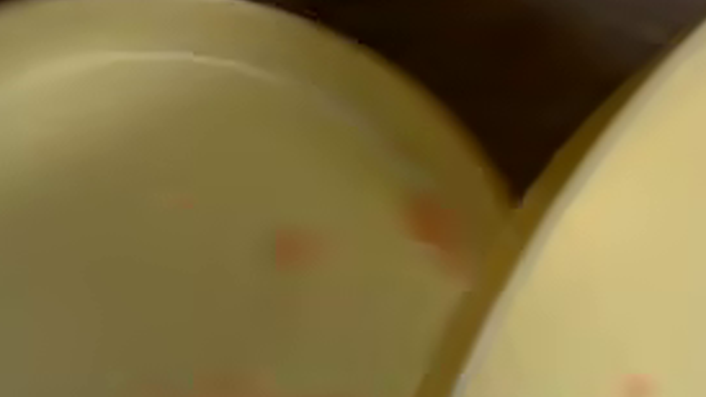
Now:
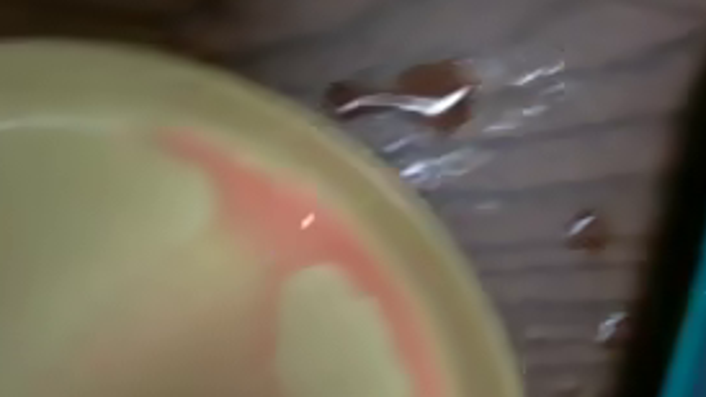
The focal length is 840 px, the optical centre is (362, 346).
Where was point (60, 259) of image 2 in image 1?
[131, 167]
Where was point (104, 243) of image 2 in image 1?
[176, 162]
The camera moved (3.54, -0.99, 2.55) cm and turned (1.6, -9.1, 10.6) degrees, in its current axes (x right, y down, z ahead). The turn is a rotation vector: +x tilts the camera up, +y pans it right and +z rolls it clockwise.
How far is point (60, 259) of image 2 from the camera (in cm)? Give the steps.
In image 1: (131, 167)
Lens distortion: small
With the camera's turn undone = (131, 167) rotated by (-1.6, 9.1, -10.6) degrees = (244, 228)
Shift in x = 244 - 60 = 184 px
Pixels from centre = 244 - 362 = -118 px
Depth = (focal length * move right - pixels from centre * move ahead) / shift = (840 * 3.54 - (-118) * 2.55) / 184 = (2973.6 - (-300.9)) / 184 = 3274.5 / 184 = 17.8 cm
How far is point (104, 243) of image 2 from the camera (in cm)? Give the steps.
In image 1: (176, 162)
Lens distortion: small
With the camera's turn undone = (176, 162) rotated by (-1.6, 9.1, -10.6) degrees = (285, 215)
Shift in x = 285 - 104 = 181 px
Pixels from centre = 285 - 362 = -77 px
Depth = (focal length * move right - pixels from centre * move ahead) / shift = (840 * 3.54 - (-77) * 2.55) / 181 = (2973.6 - (-196.35)) / 181 = 3169.95 / 181 = 17.5 cm
